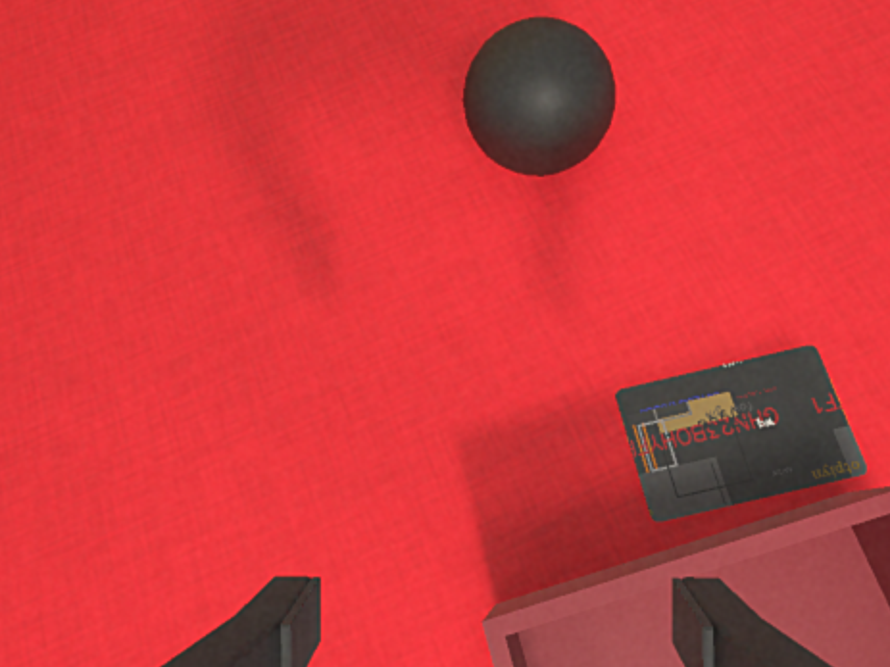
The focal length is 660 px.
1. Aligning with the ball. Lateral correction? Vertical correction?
1.8 centimetres right; 15.2 centimetres up
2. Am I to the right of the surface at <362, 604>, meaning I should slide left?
yes
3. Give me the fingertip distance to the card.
about 15.0 centimetres
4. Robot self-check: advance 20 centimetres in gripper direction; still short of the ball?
no
